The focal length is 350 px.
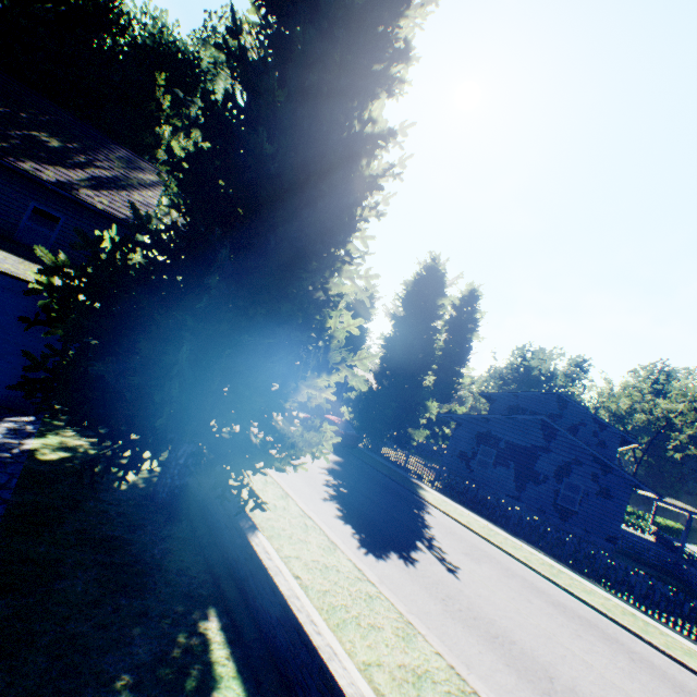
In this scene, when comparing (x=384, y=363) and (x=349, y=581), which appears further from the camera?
(x=384, y=363)

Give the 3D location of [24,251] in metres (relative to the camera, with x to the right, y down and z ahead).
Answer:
(-11.21, -3.37, 12.05)

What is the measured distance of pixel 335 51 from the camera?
6.64 meters

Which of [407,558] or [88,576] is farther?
[407,558]

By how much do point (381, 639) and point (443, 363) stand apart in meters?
47.9

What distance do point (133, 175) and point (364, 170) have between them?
611 inches

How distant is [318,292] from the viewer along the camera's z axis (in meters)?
9.02

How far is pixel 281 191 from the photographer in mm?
7762

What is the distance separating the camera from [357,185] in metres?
7.46

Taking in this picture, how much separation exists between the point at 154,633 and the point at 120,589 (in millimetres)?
920

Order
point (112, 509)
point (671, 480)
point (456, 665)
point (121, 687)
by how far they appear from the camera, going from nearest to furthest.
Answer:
1. point (121, 687)
2. point (456, 665)
3. point (112, 509)
4. point (671, 480)

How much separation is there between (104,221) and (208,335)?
37.5ft

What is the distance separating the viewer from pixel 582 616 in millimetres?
10430

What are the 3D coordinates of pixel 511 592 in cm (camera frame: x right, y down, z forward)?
(474, 713, 1016)

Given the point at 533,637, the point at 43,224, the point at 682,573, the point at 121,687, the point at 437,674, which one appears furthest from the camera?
the point at 682,573

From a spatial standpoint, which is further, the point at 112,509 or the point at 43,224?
the point at 43,224

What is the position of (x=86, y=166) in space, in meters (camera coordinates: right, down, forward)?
(-11.37, -7.92, 15.13)

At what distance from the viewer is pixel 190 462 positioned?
26.2 feet

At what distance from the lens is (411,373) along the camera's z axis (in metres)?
25.7

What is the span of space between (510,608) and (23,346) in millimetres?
14899

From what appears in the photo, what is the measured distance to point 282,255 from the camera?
692 centimetres

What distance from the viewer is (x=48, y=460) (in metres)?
7.72

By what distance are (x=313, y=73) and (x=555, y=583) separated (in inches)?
666
